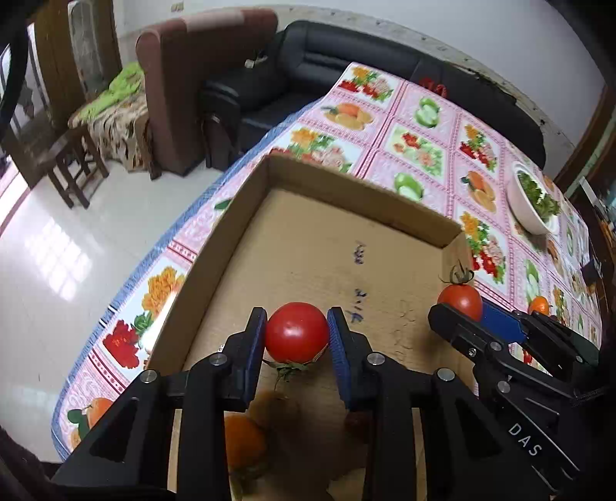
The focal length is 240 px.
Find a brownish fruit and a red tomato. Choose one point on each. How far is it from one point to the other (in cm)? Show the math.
Brownish fruit: pixel (279, 408), depth ≈ 11.3 cm
Red tomato: pixel (297, 332), depth ≈ 10.1 cm
Offset in the image plane ≈ 5.3 cm
Depth offset = 11.3 − 10.1 = 1.2 cm
Straight-line distance = √(offset in the image plane² + depth offset²) = √(5.3² + 1.2²) = 5.4 cm
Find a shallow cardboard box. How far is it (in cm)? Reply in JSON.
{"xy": [346, 189], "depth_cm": 20.3}
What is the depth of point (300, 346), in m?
0.100
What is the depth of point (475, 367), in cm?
8.1
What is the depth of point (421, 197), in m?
0.253
